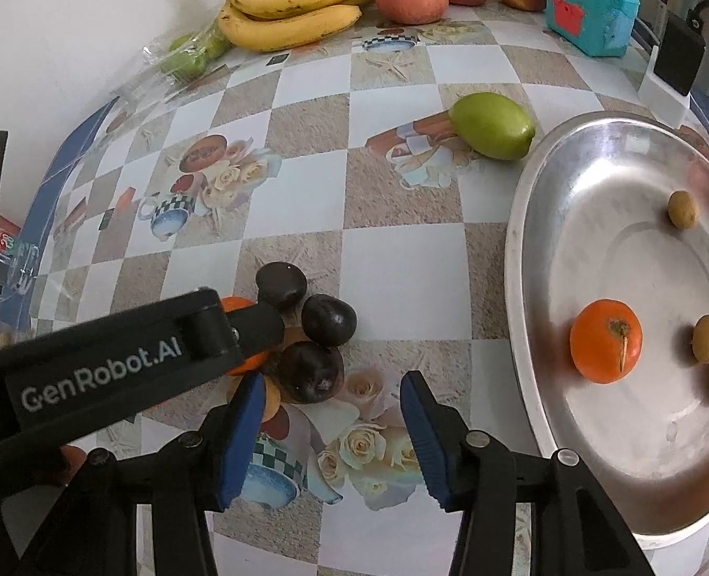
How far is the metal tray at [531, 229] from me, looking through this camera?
~12.5cm.
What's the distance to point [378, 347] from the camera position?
~15.1cm.
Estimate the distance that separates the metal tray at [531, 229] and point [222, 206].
~19.2cm.
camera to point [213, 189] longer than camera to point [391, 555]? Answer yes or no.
Yes.
